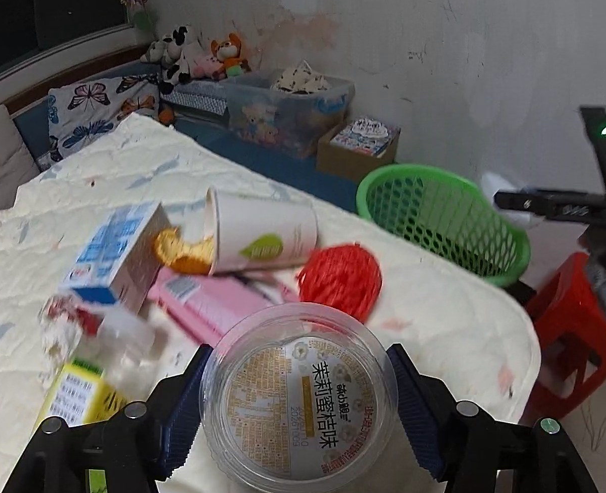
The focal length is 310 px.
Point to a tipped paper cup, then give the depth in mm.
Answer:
(265, 235), 225 mm

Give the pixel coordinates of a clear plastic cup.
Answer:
(300, 401)

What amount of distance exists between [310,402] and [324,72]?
48.67 inches

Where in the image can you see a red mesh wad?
[342,280]

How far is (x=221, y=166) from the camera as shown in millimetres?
400

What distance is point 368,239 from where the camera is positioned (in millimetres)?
299

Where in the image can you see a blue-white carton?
(119, 255)

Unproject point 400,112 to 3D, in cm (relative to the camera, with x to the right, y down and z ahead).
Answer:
(34.6, -48.2, 99.5)

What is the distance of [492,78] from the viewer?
0.72 metres

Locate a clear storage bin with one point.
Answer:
(290,104)

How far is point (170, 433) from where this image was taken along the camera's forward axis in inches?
2.50

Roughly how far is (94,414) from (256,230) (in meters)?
0.16

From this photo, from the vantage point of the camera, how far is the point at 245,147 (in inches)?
43.93

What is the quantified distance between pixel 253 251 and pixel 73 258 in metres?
0.22

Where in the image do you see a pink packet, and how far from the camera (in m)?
(219, 306), 0.210 m

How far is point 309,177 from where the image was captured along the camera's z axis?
96.6 cm

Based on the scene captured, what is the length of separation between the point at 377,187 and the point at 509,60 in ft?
2.34

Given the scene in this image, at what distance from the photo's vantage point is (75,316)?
0.17m

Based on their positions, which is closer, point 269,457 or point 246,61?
point 269,457

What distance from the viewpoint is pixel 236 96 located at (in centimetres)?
103.9

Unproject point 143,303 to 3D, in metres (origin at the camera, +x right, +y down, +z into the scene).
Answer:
(-0.134, 0.046, 0.233)

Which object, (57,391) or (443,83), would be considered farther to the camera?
(443,83)

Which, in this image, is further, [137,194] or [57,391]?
[137,194]
